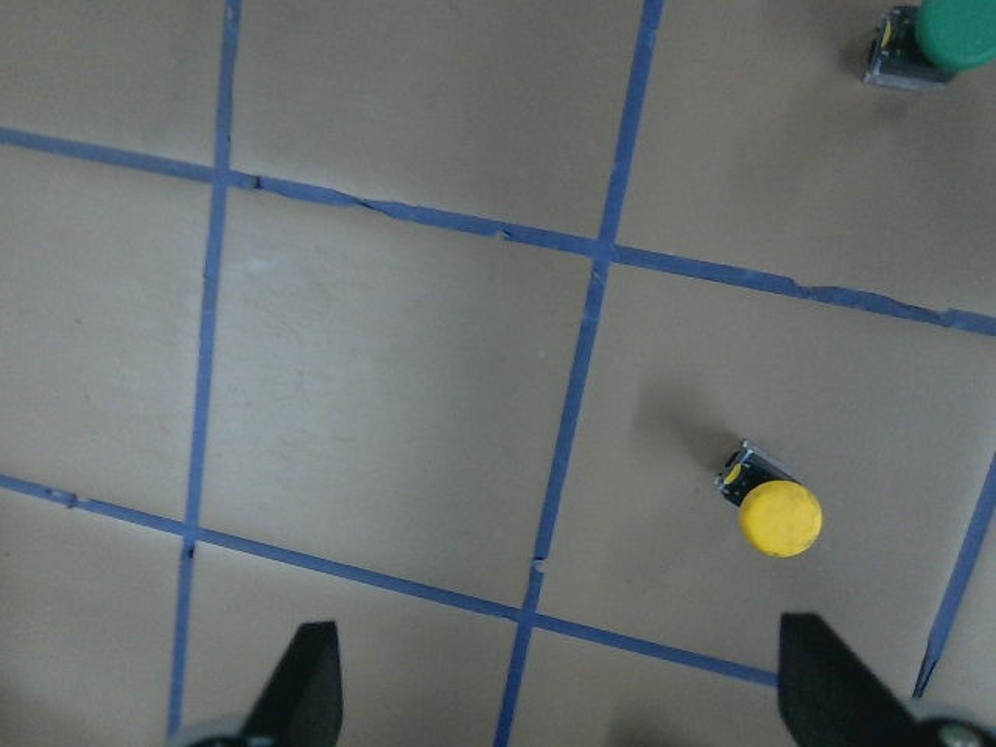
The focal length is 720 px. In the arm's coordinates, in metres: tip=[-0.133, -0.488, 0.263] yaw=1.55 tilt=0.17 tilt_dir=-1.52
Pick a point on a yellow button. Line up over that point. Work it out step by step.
Yellow button: at (780, 512)
Where the gripper would land: (600, 411)
Error right in the image ≈ 0.089 m
Error up in the image ≈ -0.034 m
Image right, in the arm's axes = (cos(yaw), sin(yaw)) = (cos(1.55), sin(1.55)) = (0.021, 1.000)
Image up, in the arm's axes = (-sin(yaw), cos(yaw)) = (-1.000, 0.021)
Move = error right · image right + error up · image up = 0.089 · (0.021, 1.000) + (-0.034) · (-1.000, 0.021) = (0.036, 0.088) m
Goal = tip + move = (-0.133, -0.488) + (0.036, 0.088) = (-0.097, -0.400) m
Length of the move = √(0.036² + 0.088²) = 0.095 m
Already lined up (within 0.02 m)? 0.095 ≥ 0.02, so no
